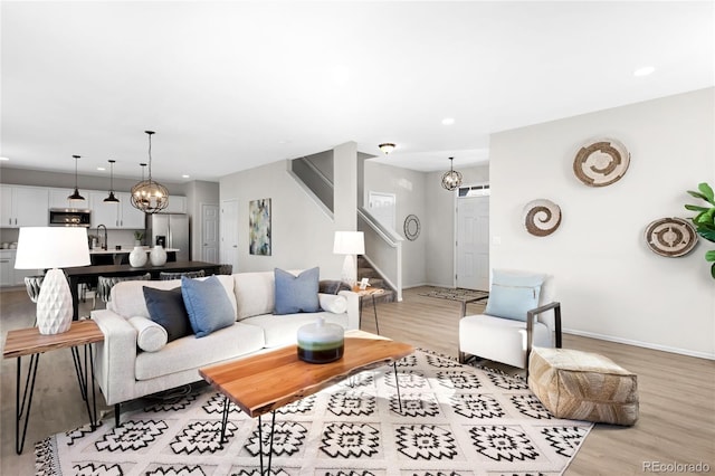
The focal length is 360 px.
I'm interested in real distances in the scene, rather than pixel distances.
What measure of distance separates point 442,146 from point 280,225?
138 inches

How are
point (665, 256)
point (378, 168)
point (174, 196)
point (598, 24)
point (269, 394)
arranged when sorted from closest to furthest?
point (269, 394) → point (598, 24) → point (665, 256) → point (378, 168) → point (174, 196)

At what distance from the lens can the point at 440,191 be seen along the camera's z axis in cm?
870

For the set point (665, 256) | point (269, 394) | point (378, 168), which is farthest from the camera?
point (378, 168)

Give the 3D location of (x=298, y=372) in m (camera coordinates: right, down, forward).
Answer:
(-0.34, 0.78, 2.08)

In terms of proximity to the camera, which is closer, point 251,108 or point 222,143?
point 251,108

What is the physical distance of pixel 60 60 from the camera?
307cm

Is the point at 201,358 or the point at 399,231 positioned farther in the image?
the point at 399,231

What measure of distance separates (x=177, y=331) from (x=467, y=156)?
603cm

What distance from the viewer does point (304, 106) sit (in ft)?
13.7

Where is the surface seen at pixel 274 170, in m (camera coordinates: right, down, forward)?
(-1.74, -1.41, 7.53)

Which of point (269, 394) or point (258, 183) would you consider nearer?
point (269, 394)

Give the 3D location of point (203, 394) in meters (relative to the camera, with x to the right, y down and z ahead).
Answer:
(-1.17, 1.20, 2.76)

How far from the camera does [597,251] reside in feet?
14.1

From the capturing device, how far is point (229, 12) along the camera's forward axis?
2.38m

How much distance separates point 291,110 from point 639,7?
10.7 ft

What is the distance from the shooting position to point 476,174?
7996 millimetres

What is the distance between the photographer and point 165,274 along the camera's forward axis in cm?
496

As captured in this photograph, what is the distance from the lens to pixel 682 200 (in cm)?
377

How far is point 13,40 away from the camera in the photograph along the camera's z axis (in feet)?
8.97

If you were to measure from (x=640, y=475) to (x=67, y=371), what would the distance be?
4.31 m

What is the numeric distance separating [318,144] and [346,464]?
4.96 m

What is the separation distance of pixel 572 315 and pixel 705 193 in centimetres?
188
